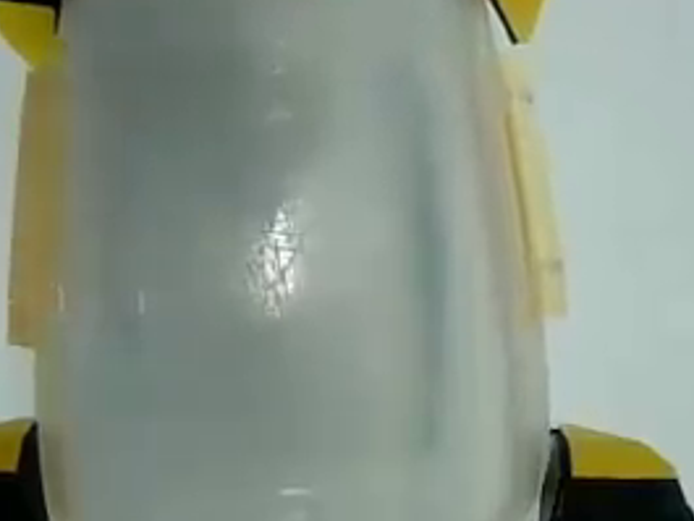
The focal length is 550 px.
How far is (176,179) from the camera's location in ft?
0.412

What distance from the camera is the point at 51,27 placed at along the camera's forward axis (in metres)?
0.117

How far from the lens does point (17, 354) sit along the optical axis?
163 mm

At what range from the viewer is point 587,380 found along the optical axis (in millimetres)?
195

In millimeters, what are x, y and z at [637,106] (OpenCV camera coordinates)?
(133, -63, 218)

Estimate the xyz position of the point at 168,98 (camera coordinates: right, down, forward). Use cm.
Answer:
(-4.3, -3.9, 12.5)

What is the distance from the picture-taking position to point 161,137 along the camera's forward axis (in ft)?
0.410

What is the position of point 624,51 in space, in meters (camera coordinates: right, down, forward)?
(0.133, -0.091, 0.222)

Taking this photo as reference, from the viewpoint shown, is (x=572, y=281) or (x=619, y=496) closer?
(x=619, y=496)

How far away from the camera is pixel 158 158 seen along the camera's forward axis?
0.411 ft

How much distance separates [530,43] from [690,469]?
7.91 inches

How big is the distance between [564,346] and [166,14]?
174 mm

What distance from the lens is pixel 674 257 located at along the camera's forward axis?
0.210m

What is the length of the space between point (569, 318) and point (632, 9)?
6.21 inches

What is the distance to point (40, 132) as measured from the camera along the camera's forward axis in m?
0.108

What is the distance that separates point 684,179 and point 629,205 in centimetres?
3.9

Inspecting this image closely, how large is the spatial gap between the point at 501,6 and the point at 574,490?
109 millimetres

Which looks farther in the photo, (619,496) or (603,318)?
(603,318)

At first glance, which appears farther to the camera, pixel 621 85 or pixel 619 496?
pixel 621 85

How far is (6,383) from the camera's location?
0.161 meters

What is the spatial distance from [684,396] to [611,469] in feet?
0.493
